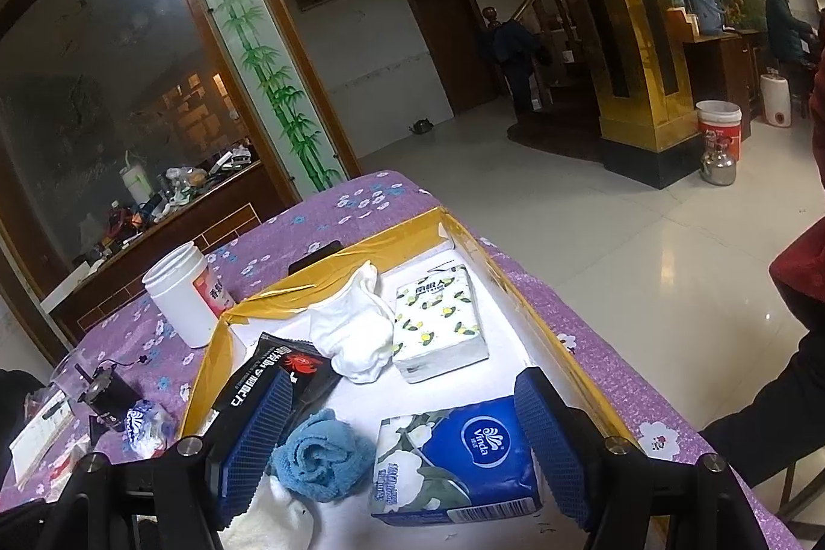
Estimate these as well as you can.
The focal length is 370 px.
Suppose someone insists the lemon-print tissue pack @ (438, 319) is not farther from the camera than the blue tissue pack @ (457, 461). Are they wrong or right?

wrong

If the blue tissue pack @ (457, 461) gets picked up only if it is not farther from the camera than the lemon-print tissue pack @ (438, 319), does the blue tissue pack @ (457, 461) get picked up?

yes

